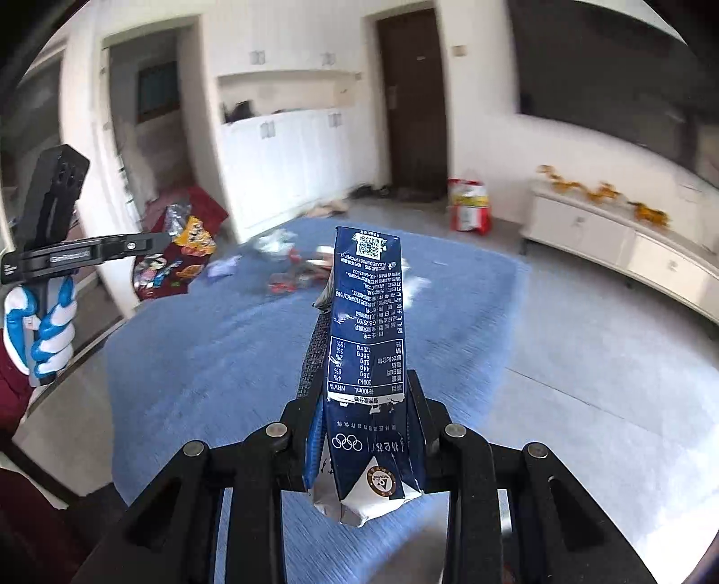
Along the camera's viewing axis, the blue milk carton at x=366, y=359 is 0.3 feet out.
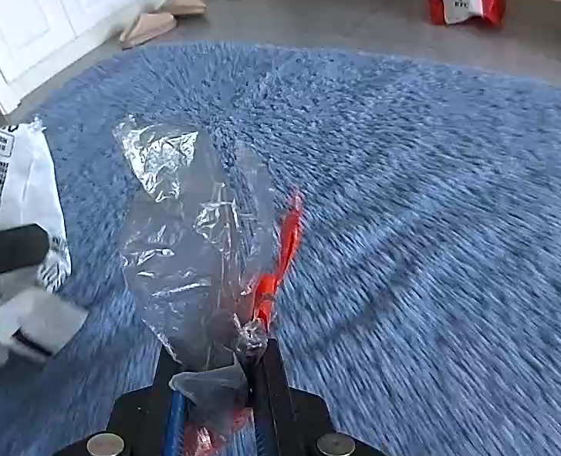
Along the camera's viewing axis, the rug at x=518, y=245 is 0.6 feet out.
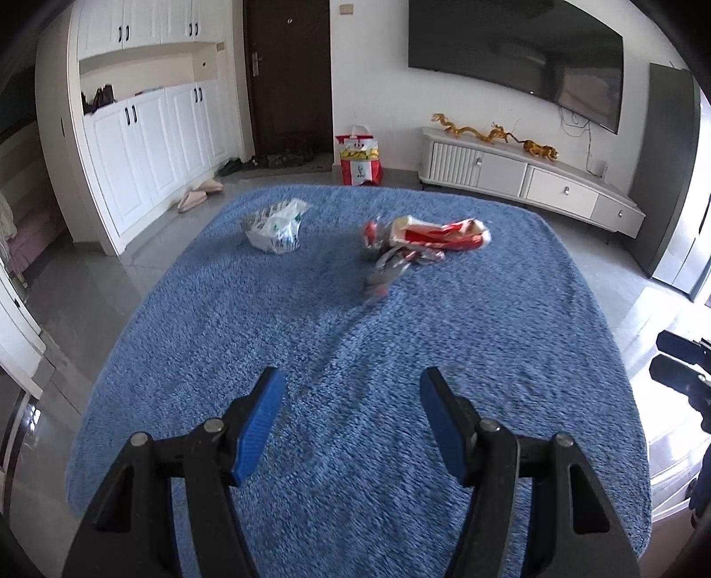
Along the camera's viewing axis, the dark brown entry door at x=289, y=75 is 5.8 feet out.
